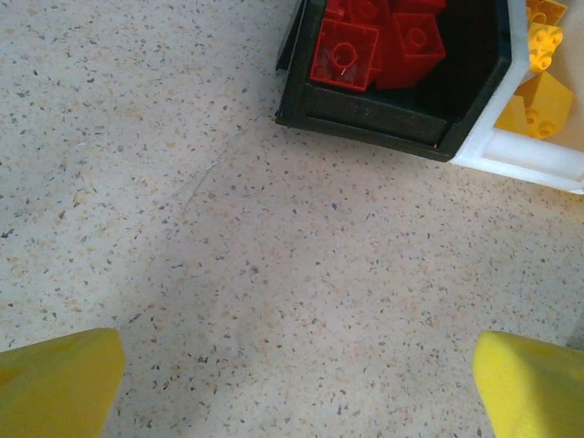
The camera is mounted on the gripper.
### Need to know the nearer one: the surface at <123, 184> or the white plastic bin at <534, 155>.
The surface at <123, 184>, I think.

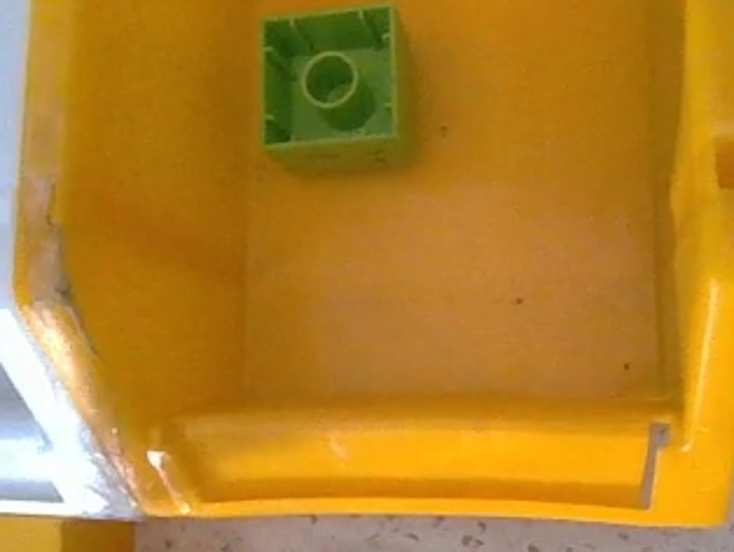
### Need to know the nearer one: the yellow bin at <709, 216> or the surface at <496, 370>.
The yellow bin at <709, 216>, I think.

